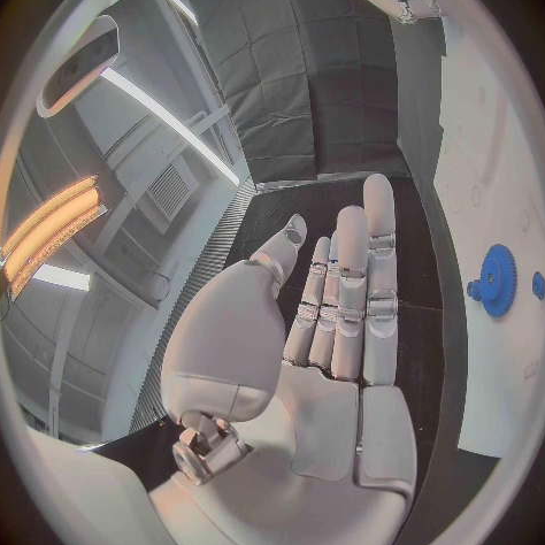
**Question:** Find out if the surface at (174, 273) is farther than 3 ft from the camera
[A] Yes [B] No
**Answer:** A

**Question:** is the surface at (222, 156) behind the surface at (374, 125) depth-wise
[A] No [B] Yes
**Answer:** B

**Question:** does the surface at (294, 285) sit further than 1.2 ft away from the lens
[A] No [B] Yes
**Answer:** B

**Question:** Estimate how far from the lens the surface at (148, 292) is.
[A] 4.6 ft [B] 9.3 ft
**Answer:** A

**Question:** I want the one farther from the camera, the surface at (179, 150) or the surface at (161, 133).
[A] the surface at (161, 133) [B] the surface at (179, 150)
**Answer:** B

